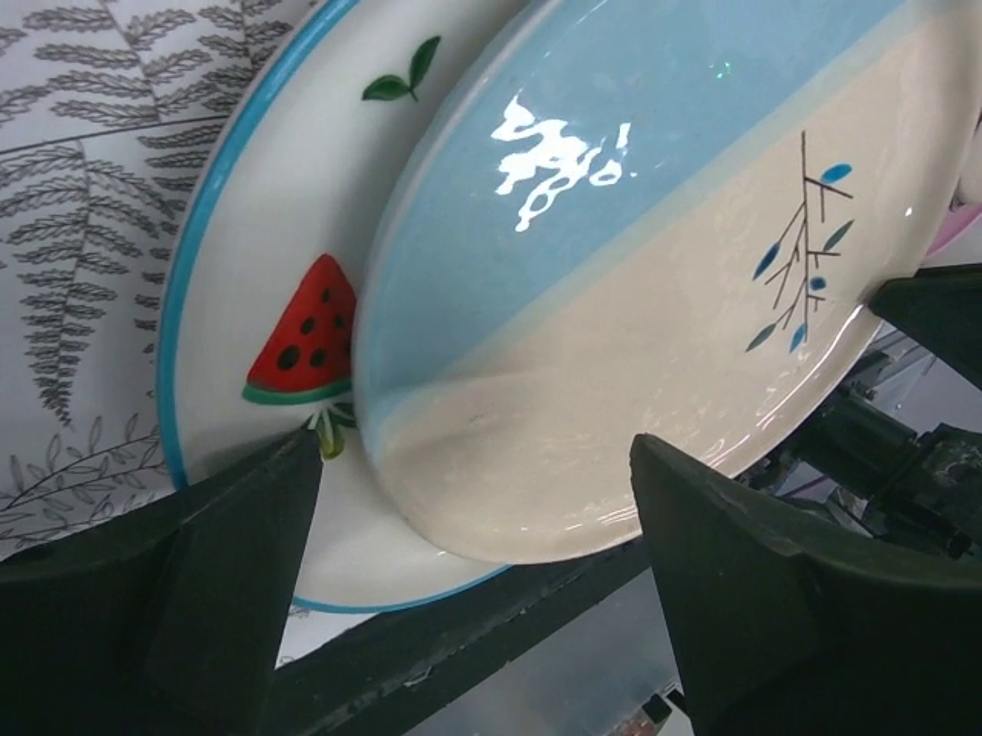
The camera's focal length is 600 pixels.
Do we move right or left to line up with the watermelon plate @ 276,261? Tell me briefly.
Left, no doubt.

Please find the distance between the cream-and-blue plate @ 645,308 and the gripper's fingertips. Use inches. Tell me briefly.
It measures 2.7 inches.

What depth would a depth sensor at the camera report for the watermelon plate @ 276,261? Use inches. Tell me briefly.
The depth is 4.7 inches.

